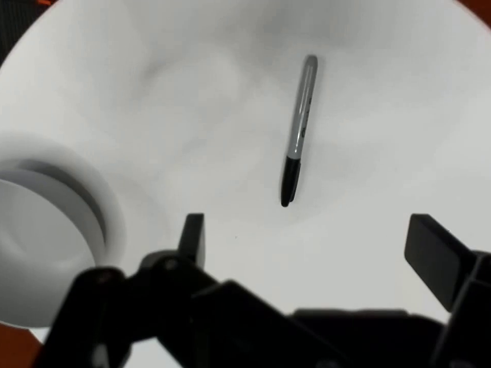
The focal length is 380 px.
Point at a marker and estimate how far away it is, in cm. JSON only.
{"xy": [300, 122], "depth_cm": 32.6}
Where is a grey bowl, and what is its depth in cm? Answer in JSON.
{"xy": [6, 245], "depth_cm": 41.1}
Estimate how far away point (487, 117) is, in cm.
30.8
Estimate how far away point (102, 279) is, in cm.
10.5
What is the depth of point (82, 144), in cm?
36.2
